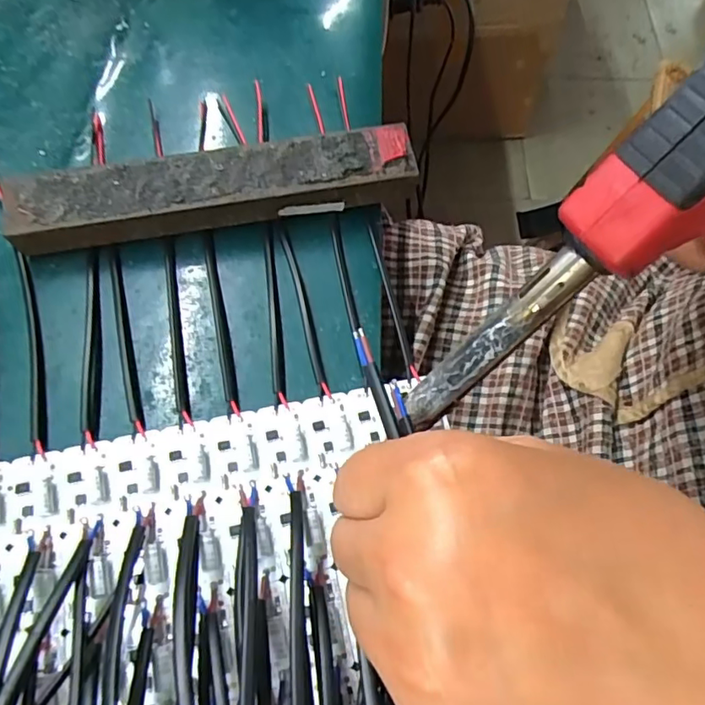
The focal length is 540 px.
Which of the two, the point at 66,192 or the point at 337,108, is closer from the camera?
the point at 66,192

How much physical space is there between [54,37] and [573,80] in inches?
51.85

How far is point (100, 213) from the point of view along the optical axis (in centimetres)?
25.4

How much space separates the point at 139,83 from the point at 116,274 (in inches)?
5.20

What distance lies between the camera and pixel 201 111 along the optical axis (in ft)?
1.028

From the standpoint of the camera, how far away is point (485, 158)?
50.66 inches

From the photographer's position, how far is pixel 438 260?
0.317 metres

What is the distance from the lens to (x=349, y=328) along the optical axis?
0.247m

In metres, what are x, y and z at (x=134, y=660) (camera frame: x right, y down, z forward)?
(-0.077, 0.109, 0.187)

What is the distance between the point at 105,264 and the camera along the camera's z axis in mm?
270

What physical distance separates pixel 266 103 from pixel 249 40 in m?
0.053

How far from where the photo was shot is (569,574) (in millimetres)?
113

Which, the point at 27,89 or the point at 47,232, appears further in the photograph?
the point at 27,89

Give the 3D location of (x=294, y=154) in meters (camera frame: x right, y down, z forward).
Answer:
(-0.028, -0.094, 0.266)

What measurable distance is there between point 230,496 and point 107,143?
21.0 centimetres

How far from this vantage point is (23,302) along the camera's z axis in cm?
25.6

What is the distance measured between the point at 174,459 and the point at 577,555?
6.34 inches

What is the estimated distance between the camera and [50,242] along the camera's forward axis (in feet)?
0.850

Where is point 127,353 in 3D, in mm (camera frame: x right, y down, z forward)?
(-101, 1, 247)

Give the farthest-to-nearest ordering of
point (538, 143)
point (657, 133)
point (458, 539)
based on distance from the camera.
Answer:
1. point (538, 143)
2. point (657, 133)
3. point (458, 539)

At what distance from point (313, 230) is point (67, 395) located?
0.451ft

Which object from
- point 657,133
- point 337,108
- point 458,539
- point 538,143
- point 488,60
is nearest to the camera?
point 458,539

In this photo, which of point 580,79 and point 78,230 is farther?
point 580,79
